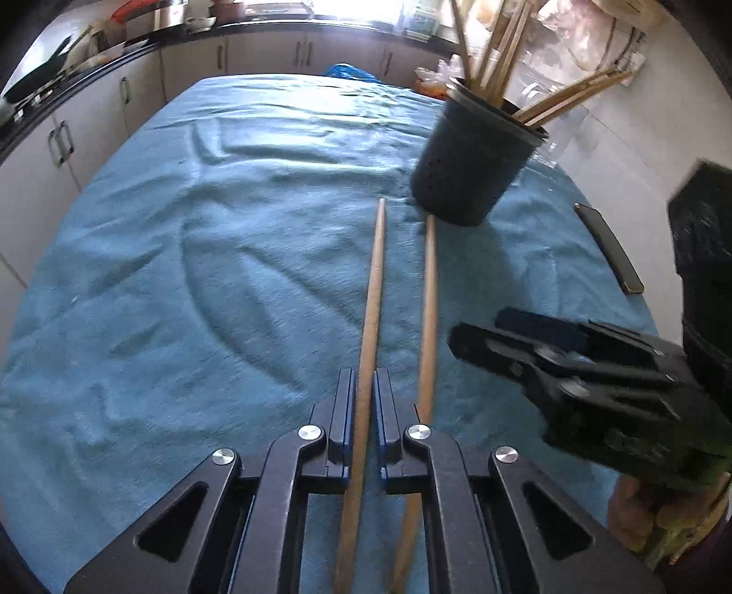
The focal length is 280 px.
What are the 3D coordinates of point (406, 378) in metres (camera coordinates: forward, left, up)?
(0.138, -0.021, -0.037)

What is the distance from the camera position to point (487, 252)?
0.672 feet

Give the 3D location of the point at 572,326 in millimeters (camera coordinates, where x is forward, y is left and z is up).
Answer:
(127, -117, -12)

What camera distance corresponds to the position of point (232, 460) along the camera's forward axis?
0.208 feet

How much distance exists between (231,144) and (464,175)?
0.677 ft

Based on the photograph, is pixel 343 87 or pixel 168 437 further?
pixel 343 87

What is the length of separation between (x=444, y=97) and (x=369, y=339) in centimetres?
121.5

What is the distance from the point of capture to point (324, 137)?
0.799 ft

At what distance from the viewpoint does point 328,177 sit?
0.206 meters

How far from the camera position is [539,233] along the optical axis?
0.809 feet

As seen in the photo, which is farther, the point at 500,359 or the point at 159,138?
the point at 159,138

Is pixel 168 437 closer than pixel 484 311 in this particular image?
Yes

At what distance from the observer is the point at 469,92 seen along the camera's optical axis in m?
0.130

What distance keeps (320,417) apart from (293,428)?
3.2cm

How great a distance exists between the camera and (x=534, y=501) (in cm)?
4.9

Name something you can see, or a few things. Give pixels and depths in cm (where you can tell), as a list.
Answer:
- dark perforated holder (474, 169): 16.7 cm
- dark phone (609, 247)
- blue cloth (206, 274): 14.0 cm

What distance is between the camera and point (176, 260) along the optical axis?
0.140 meters

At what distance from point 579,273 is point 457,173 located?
18.3cm
